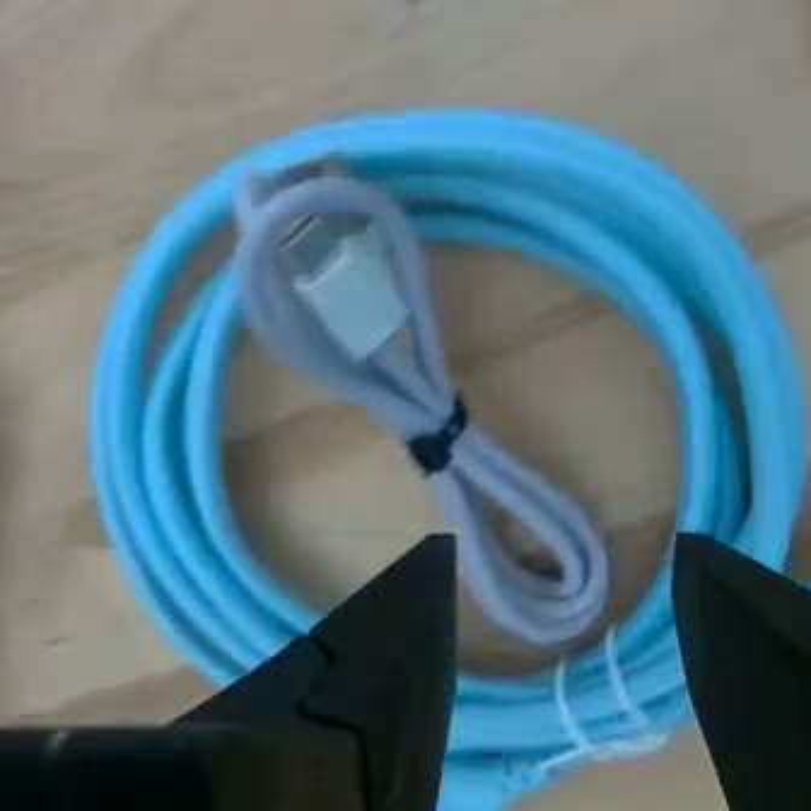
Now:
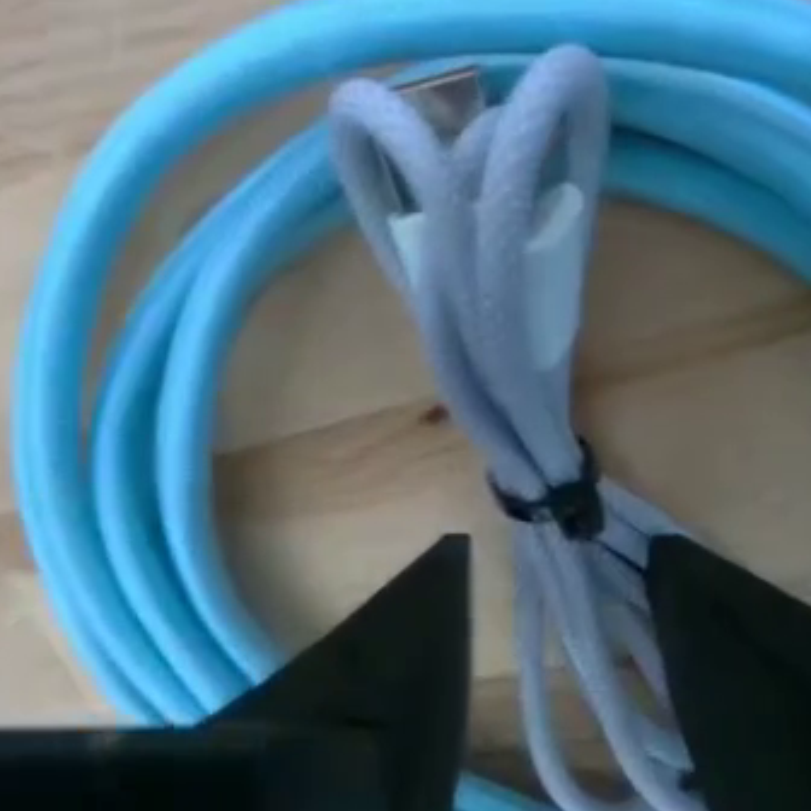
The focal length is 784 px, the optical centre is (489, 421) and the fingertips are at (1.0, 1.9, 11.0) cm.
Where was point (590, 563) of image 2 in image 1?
[459, 476]
